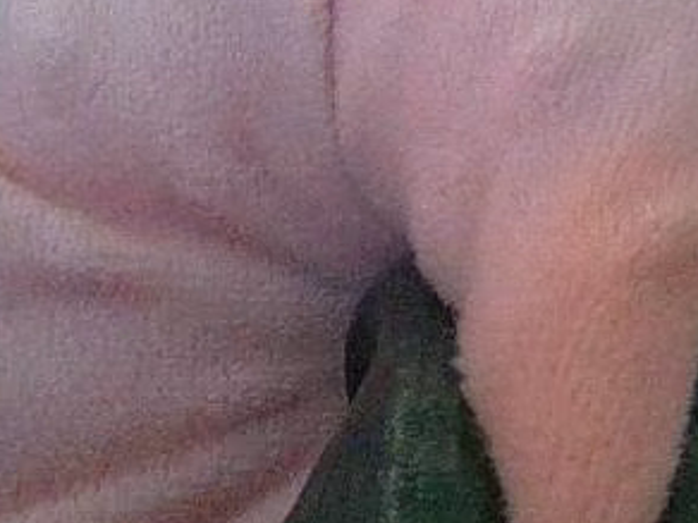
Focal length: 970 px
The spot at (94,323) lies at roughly 99 mm from the camera.
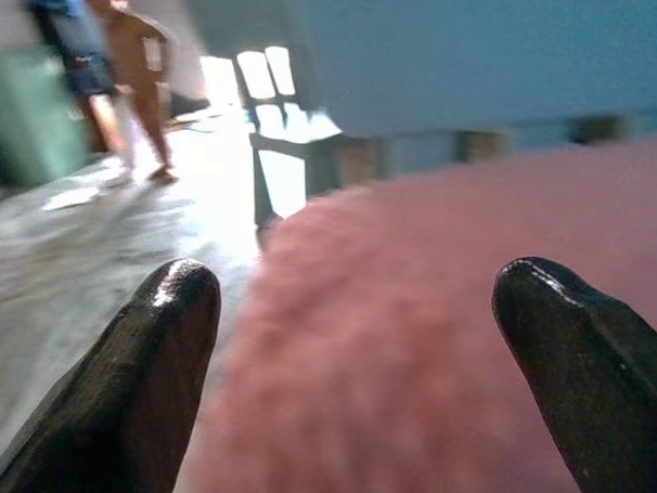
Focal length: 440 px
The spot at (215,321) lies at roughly 100 mm from the camera.
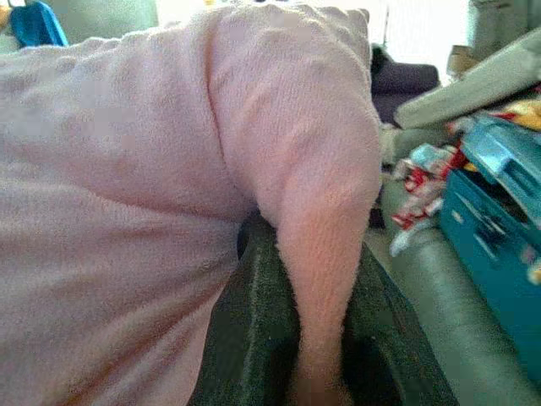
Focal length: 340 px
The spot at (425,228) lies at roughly 1014 mm from the camera.
